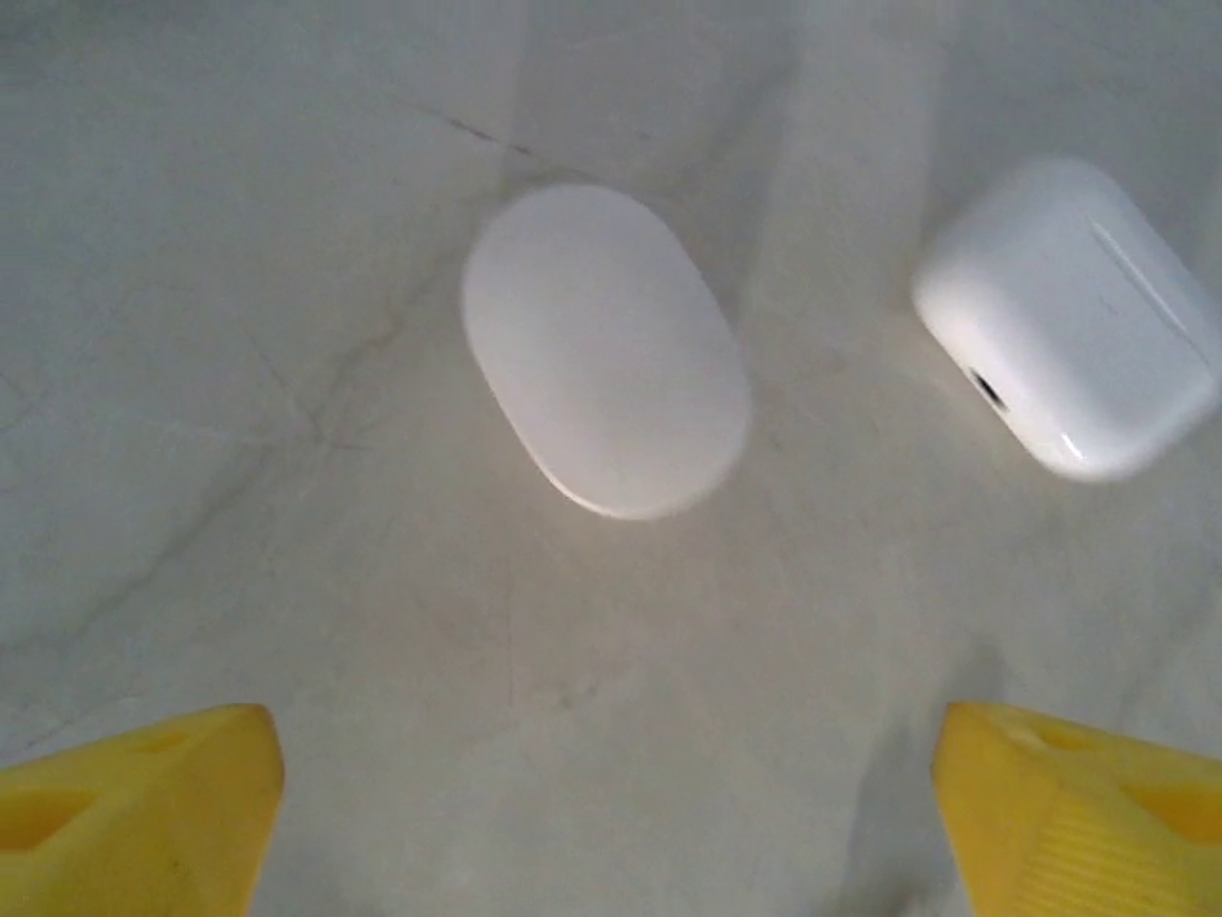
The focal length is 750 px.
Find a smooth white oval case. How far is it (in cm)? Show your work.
Pixel: (606, 348)
Edge pixels: (515, 199), (696, 501)
Size in the image = √((696 − 515)² + (501 − 199)²) = 352 px
True size ≈ 5.9 cm
Depth = focal length × true size / size in the image = 750 × 5.9 / 352 = 12.6 cm
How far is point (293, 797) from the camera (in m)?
0.141
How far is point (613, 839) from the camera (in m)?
0.146
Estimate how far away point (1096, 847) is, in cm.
6.5
